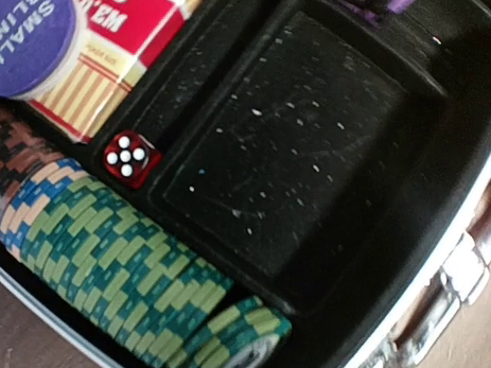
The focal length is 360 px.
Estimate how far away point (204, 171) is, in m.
0.13
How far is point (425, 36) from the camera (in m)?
0.12
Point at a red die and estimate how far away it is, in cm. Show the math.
Location: (132, 157)
Edges: (115, 177), (145, 138)
Apparent size = sqrt((145 - 115)**2 + (177 - 138)**2) = 49 px
Real size ~ 1.7 cm
Distance = focal length * real size / apparent size = 360 * 1.7 / 49 = 12.5 cm
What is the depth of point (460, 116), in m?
0.10
